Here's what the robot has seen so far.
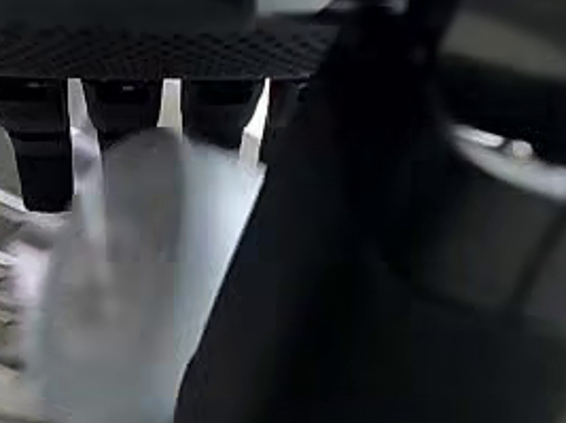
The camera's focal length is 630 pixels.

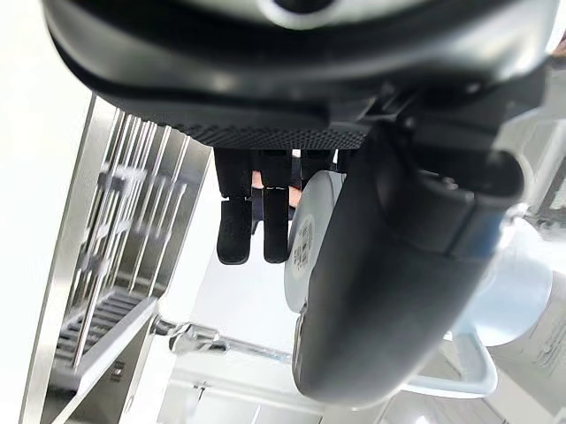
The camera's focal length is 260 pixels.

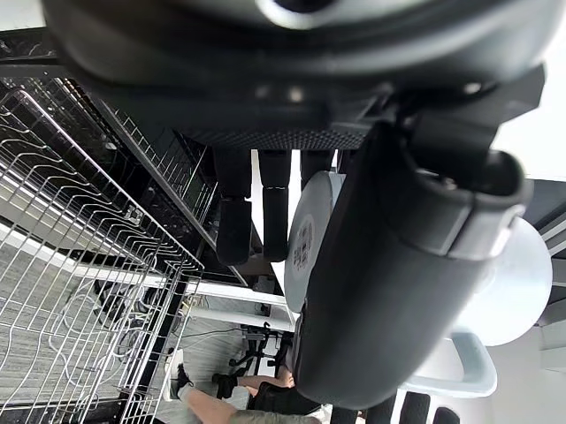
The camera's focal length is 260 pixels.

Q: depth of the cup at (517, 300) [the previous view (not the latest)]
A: 120 mm
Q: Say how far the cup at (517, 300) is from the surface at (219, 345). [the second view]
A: 543 mm
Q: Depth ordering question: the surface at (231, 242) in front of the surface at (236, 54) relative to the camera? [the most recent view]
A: no
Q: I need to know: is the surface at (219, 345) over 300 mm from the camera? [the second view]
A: yes
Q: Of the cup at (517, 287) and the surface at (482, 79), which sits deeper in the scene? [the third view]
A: the cup at (517, 287)
